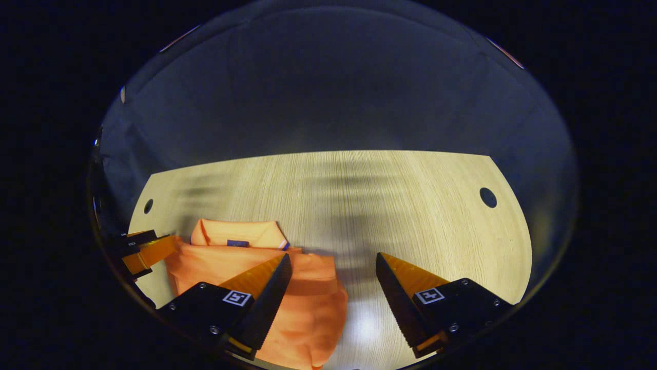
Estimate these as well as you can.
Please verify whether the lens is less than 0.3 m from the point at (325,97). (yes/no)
Yes
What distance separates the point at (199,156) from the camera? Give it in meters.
0.293 m
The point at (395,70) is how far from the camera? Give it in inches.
5.9 in
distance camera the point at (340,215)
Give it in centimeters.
23.0 cm
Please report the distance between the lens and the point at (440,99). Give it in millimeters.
178 mm
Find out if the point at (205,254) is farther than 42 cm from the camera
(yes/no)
No
